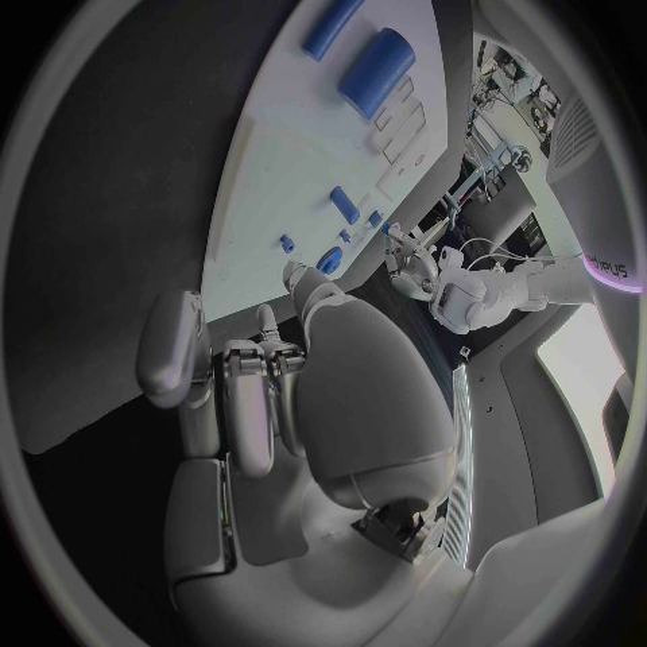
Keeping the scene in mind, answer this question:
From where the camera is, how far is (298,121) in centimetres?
10.3

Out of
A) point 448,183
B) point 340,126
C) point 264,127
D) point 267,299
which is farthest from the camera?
point 448,183

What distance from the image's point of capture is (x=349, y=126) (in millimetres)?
133

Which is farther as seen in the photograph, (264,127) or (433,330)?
(433,330)

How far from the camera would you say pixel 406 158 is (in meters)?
0.215

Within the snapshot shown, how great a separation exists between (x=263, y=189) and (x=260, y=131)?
1.59 inches

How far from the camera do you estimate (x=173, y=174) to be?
82 mm

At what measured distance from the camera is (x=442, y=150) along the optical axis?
0.262 metres

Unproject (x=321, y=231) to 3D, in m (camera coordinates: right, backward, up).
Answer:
(0.004, -0.250, 0.107)

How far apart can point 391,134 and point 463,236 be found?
8.065ft

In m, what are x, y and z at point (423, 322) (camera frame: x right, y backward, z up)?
(1.468, -2.286, 0.003)

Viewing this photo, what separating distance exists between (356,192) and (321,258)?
122 millimetres

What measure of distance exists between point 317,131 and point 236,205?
0.276 feet

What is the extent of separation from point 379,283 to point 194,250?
6.657 feet

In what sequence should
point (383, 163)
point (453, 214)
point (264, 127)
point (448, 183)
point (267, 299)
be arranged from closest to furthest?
1. point (264, 127)
2. point (383, 163)
3. point (267, 299)
4. point (448, 183)
5. point (453, 214)

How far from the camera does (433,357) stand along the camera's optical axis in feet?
7.322

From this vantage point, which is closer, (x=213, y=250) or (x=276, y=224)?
(x=213, y=250)

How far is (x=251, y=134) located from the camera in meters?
0.084

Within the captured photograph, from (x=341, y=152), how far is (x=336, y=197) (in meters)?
0.040

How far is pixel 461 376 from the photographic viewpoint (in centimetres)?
231.8

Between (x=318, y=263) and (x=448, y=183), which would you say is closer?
(x=318, y=263)

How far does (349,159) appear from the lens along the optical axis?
170 mm

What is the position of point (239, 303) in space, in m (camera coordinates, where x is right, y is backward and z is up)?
(-0.117, -0.251, 0.023)
